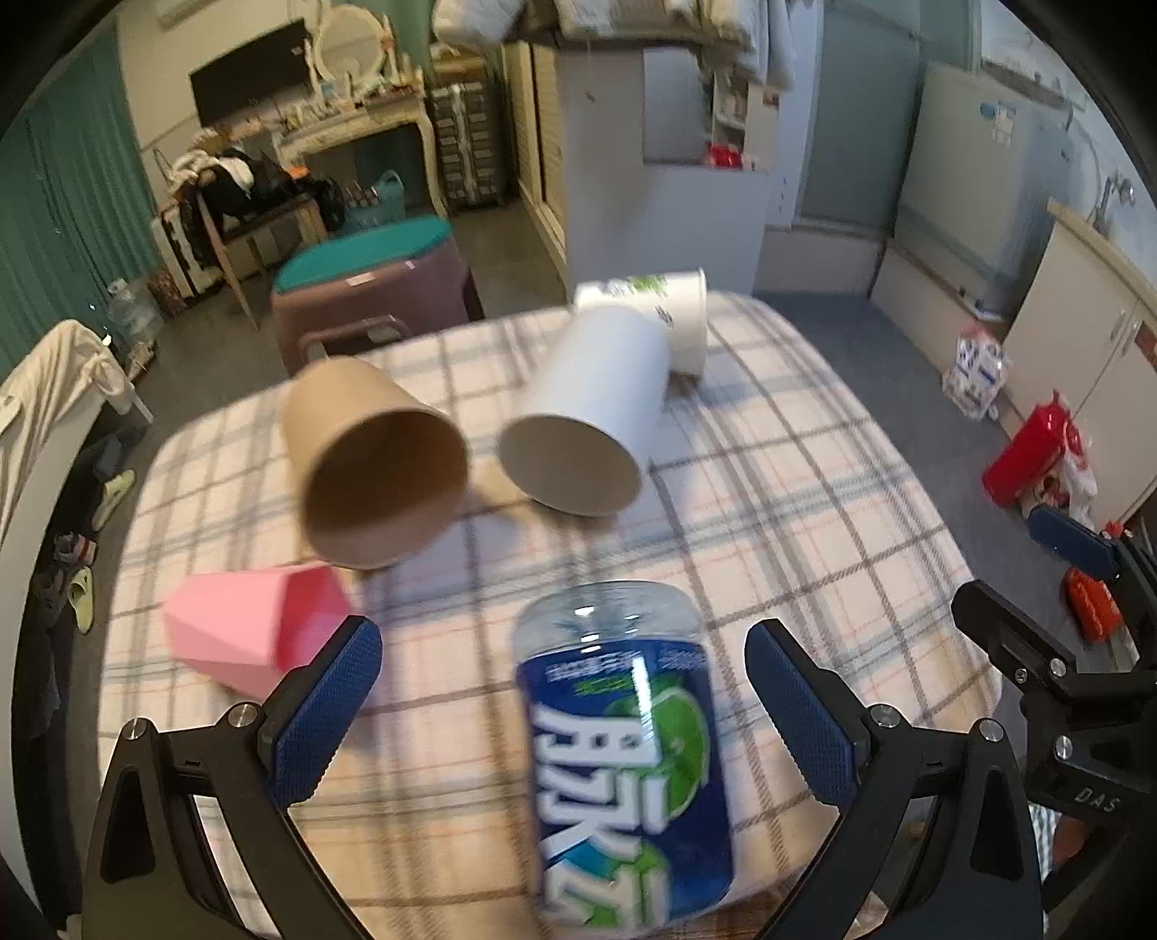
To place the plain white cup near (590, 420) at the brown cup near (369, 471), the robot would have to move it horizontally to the left in the image.
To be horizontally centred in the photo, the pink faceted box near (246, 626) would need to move right.
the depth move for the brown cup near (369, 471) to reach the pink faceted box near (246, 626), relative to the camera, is closer
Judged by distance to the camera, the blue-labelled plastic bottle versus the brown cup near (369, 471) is closer.
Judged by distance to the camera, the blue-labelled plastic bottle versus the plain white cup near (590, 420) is closer.
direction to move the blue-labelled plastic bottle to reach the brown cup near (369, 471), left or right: left
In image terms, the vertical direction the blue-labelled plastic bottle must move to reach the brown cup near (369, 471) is up.
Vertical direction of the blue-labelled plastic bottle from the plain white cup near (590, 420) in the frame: down
